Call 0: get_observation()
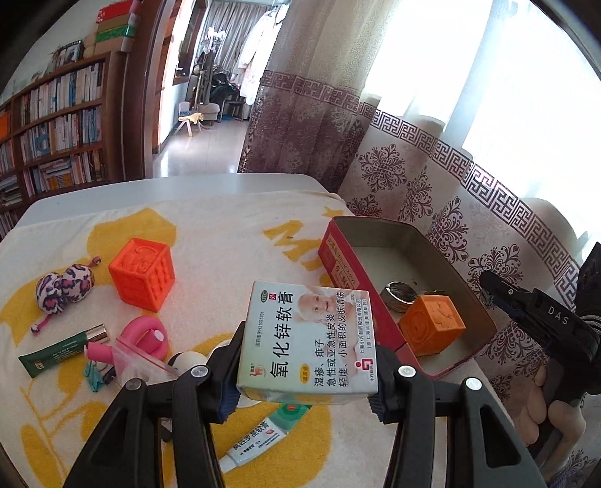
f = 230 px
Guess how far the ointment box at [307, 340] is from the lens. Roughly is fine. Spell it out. eight centimetres
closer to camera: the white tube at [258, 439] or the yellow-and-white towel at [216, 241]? the white tube
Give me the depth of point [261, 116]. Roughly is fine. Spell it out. fifty-six centimetres
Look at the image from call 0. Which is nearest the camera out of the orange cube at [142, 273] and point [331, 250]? the orange cube at [142, 273]
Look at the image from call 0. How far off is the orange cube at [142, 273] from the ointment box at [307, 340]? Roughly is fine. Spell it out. eighteen centimetres
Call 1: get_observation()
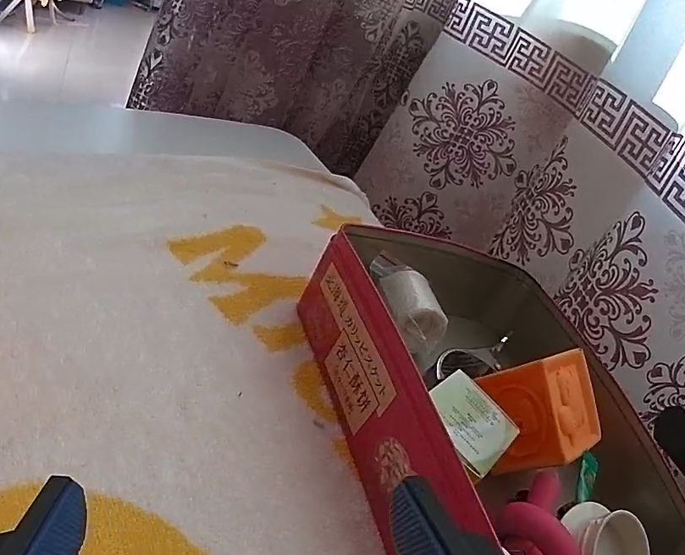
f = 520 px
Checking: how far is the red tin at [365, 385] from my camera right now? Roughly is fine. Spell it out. twenty-four centimetres
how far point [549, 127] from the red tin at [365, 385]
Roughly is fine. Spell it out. forty-one centimetres
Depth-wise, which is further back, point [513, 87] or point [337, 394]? point [513, 87]
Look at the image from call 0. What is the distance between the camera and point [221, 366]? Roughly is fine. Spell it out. seven centimetres
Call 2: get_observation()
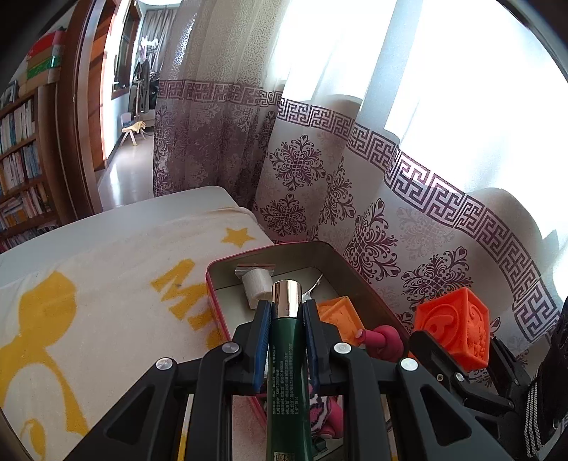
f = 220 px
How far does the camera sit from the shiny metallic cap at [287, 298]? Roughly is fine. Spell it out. twelve centimetres
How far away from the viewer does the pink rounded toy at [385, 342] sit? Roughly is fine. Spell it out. twenty centimetres
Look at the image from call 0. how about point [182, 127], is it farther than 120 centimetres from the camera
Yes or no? yes
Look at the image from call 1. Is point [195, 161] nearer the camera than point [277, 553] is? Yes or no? no
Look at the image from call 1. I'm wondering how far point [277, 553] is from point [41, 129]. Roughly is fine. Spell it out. thirty-nine centimetres
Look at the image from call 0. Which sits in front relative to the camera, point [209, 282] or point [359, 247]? point [209, 282]
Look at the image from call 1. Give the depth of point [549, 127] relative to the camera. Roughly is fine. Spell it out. fifty-one centimetres
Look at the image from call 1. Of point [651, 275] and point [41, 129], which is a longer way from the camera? point [41, 129]
